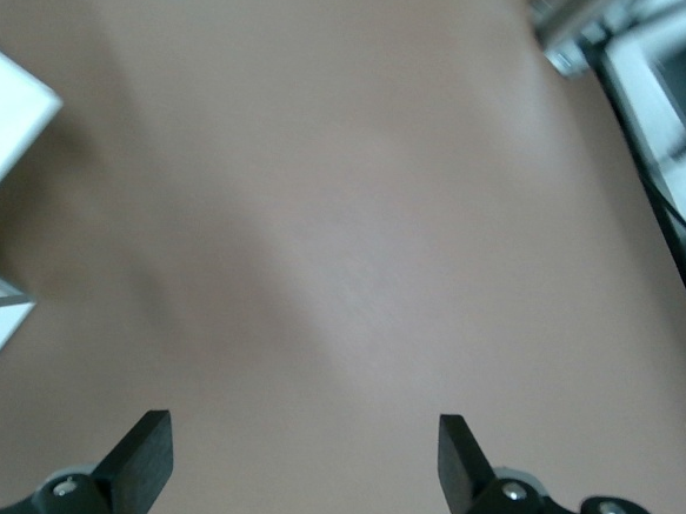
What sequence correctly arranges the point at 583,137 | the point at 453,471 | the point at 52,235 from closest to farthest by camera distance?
1. the point at 453,471
2. the point at 52,235
3. the point at 583,137

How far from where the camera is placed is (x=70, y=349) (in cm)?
42.6

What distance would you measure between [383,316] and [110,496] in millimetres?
354

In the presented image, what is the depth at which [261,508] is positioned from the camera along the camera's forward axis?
0.439 m

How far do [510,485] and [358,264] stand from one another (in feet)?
1.144

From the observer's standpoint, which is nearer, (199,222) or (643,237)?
(199,222)

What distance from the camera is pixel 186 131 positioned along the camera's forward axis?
43.8cm

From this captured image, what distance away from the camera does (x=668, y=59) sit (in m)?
0.449

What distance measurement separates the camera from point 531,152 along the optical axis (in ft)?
1.531

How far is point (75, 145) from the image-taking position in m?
0.429

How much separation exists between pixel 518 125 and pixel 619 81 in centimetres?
11.2

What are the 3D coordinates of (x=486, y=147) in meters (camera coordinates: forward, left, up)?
(0.463, -0.146, 0.111)

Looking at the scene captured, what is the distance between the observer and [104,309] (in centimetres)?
42.9

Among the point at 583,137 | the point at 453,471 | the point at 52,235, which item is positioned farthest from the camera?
the point at 583,137

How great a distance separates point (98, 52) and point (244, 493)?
449mm

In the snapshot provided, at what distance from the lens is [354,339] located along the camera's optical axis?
0.449m

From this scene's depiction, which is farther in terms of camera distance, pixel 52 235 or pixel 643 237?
pixel 643 237

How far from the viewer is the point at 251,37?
44.5cm

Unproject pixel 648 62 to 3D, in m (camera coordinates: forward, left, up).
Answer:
(0.453, -0.305, 0.194)

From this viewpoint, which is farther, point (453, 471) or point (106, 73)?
point (106, 73)

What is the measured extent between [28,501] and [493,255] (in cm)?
42.7

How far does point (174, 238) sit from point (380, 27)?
11.49 inches

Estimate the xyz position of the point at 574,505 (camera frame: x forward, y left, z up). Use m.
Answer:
(0.465, -0.239, -0.256)
